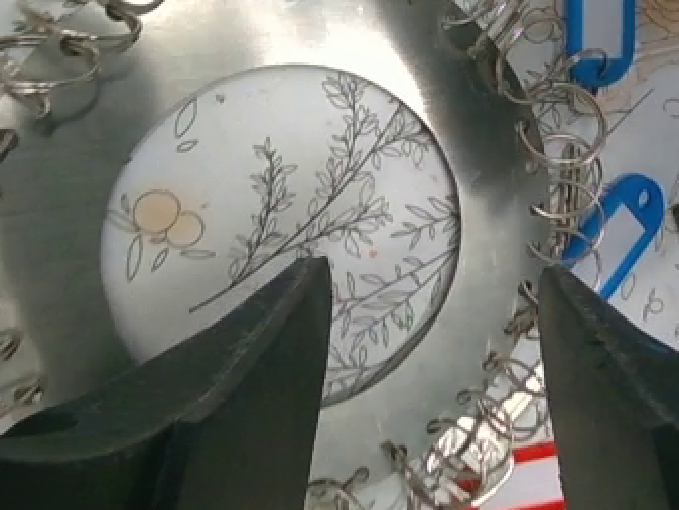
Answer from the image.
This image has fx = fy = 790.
Distance of the spot at pixel (79, 299) from the lens?
A. 0.038 meters B. 0.083 meters C. 0.182 meters D. 0.399 meters
C
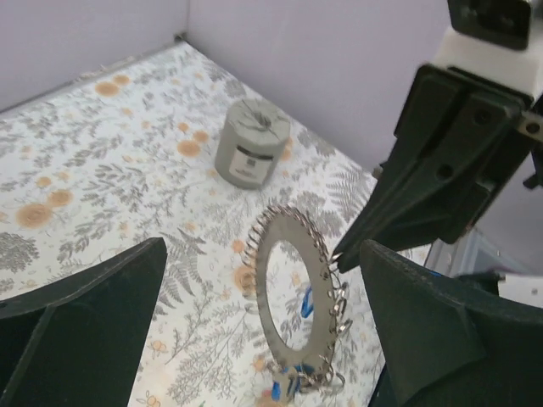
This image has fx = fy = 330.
Distance of the spot at pixel (85, 304) from the lens?
A. 0.084 meters B. 0.131 meters C. 0.204 meters D. 0.054 meters
A
